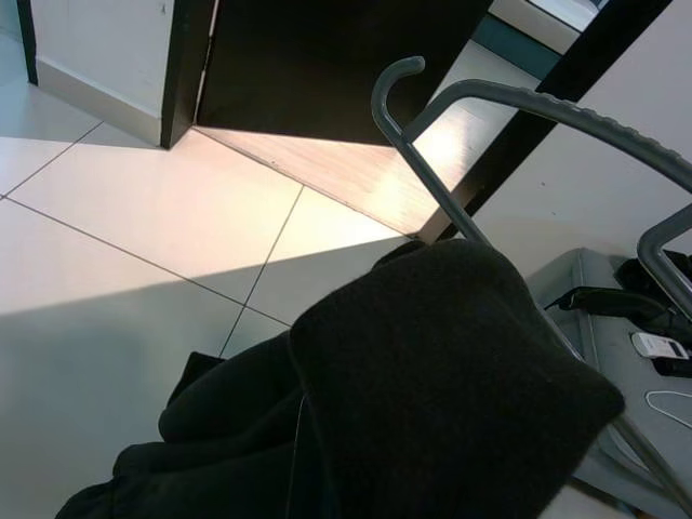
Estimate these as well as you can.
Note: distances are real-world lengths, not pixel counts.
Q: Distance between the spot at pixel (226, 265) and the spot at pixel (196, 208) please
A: ~18.9 cm
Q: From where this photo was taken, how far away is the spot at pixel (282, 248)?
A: ~117.4 cm
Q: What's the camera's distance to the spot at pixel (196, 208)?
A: ~114.7 cm
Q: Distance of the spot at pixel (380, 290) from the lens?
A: ~9.2 cm
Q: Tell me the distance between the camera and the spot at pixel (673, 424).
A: ~84.7 cm
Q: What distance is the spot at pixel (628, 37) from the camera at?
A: ~85.9 cm
